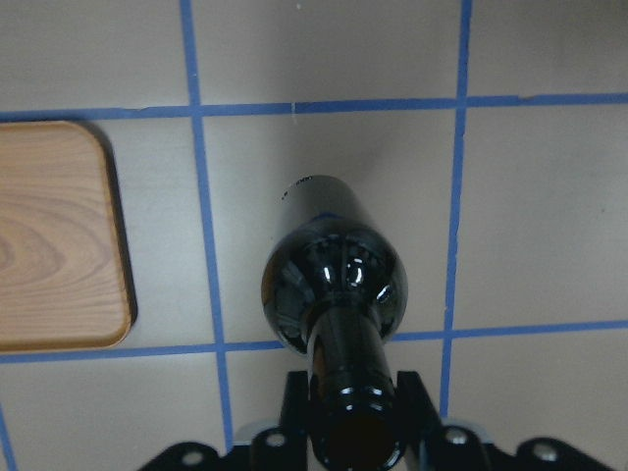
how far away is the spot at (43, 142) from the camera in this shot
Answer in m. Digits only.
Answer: 0.404
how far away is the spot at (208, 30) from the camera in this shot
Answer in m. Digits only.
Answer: 0.389
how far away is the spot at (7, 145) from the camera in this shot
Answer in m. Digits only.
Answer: 0.403
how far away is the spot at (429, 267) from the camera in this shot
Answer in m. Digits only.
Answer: 0.462
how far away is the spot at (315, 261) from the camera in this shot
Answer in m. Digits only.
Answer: 0.200
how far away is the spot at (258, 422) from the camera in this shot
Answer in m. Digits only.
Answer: 0.500
